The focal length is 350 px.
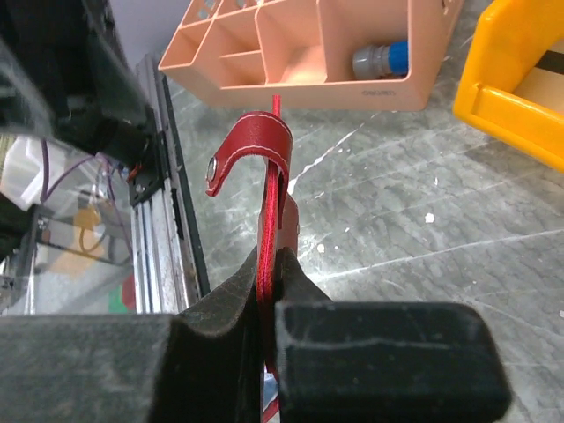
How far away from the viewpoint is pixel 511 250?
0.725 feet

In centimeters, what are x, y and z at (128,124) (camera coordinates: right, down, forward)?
(-24.8, -13.0, 53.2)

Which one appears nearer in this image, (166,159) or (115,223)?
(166,159)

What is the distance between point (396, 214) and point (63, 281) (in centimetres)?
60.4

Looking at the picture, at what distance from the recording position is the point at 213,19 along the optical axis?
396mm

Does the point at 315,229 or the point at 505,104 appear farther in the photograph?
the point at 315,229

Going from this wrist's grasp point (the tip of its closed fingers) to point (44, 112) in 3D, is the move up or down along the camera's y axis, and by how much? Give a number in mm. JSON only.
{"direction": "up", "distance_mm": 74}

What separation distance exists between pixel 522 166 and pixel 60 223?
0.803 metres

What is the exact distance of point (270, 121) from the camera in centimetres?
11.9

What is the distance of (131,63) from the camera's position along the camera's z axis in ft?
2.425

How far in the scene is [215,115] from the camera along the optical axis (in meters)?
0.492

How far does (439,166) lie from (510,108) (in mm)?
68

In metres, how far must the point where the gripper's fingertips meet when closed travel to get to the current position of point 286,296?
0.062

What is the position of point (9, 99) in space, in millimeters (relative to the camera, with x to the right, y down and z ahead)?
(-162, -64, 198)

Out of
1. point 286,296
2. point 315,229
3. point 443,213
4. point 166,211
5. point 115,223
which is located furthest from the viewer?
point 115,223

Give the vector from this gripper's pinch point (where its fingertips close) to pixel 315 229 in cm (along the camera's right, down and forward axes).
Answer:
(2.7, 0.2, 16.9)

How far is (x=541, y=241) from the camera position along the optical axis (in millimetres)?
213

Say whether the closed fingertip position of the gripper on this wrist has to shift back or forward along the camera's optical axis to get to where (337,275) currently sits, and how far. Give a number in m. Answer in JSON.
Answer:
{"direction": "forward", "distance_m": 0.138}

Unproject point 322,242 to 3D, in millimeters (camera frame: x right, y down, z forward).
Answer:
(30, 30, 309)

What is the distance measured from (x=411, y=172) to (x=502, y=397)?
0.886 feet

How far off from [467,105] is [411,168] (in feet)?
0.215

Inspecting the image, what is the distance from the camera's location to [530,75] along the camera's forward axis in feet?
0.786

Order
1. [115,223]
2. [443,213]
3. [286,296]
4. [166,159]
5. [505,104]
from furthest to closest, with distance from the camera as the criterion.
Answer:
[115,223] > [166,159] > [443,213] > [505,104] > [286,296]

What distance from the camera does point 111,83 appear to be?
230mm

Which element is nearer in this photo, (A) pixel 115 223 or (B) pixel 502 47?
(B) pixel 502 47

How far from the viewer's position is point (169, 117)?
1.882ft

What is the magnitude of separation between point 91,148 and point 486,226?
1.693 feet
